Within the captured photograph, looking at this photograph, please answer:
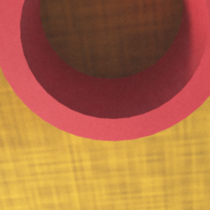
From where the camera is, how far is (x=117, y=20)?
184 millimetres

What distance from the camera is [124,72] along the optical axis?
19.7cm

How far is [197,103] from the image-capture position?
0.501ft

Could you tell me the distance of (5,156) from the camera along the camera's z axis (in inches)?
8.77

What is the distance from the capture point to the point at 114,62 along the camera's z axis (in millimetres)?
195

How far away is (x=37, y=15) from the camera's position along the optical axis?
174mm

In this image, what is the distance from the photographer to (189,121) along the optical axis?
0.212 m

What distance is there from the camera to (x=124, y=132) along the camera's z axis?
0.159 meters
